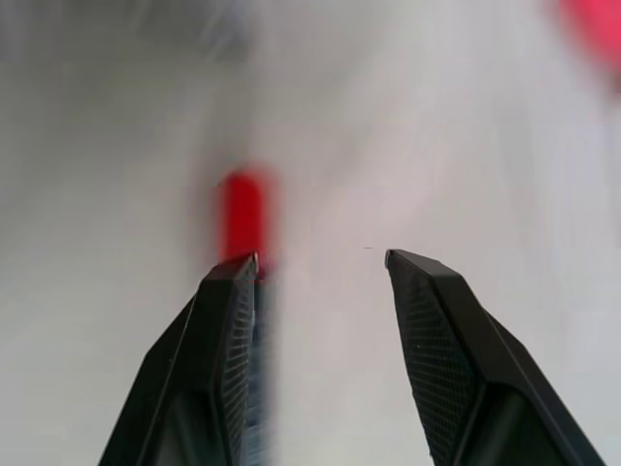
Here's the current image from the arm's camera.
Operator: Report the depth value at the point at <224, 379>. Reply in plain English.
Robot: Roughly 6.2 centimetres.
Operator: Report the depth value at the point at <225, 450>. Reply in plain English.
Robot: Roughly 6.4 centimetres.
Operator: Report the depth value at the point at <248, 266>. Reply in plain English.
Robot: Roughly 8.6 centimetres.
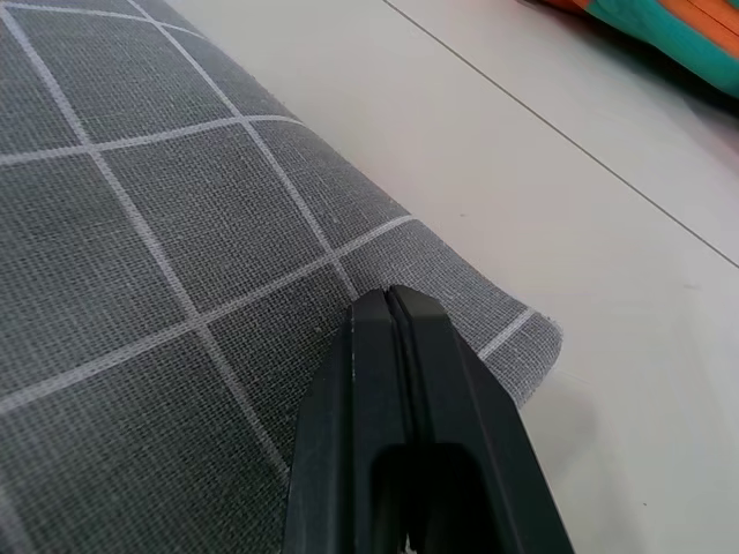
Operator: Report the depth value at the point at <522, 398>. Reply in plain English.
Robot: Roughly 10.2 centimetres.
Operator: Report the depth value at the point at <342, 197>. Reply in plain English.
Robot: Roughly 11.3 centimetres.
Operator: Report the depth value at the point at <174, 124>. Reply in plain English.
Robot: Roughly 10.5 centimetres.
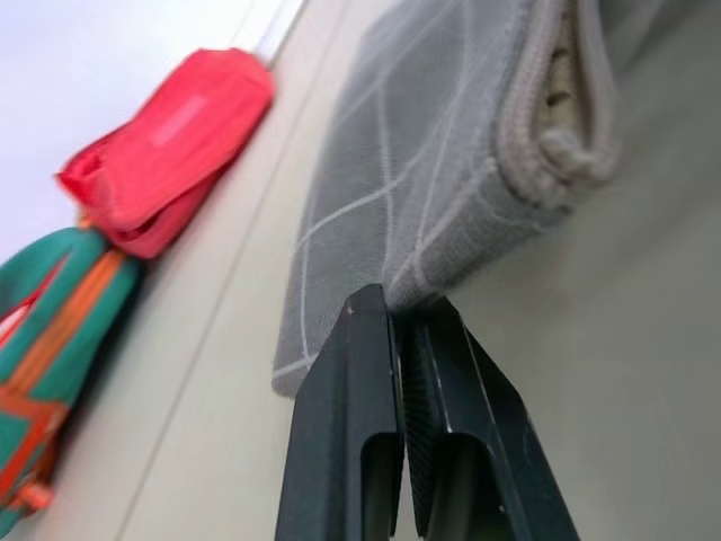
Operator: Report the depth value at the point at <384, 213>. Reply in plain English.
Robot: Roughly 12.4 centimetres.
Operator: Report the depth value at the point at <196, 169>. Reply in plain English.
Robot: Roughly 34.3 centimetres.
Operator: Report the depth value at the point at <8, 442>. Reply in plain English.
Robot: Roughly 29.0 centimetres.
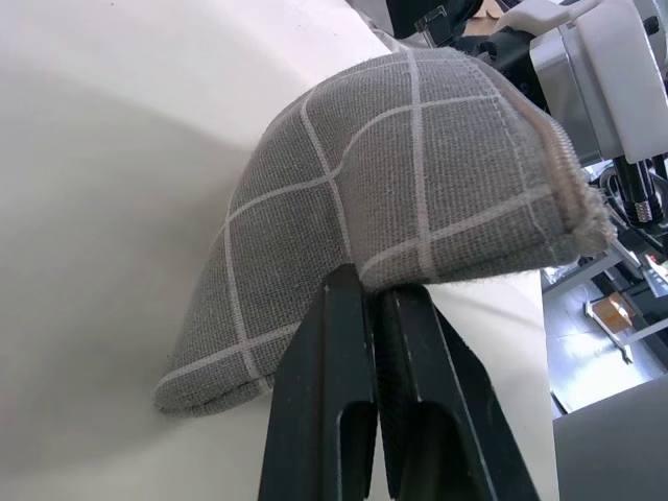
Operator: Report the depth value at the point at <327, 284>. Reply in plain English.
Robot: Roughly 7.8 centimetres.
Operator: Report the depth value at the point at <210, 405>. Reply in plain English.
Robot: Roughly 10.5 centimetres.
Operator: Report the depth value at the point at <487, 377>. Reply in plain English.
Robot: Roughly 6.4 centimetres.
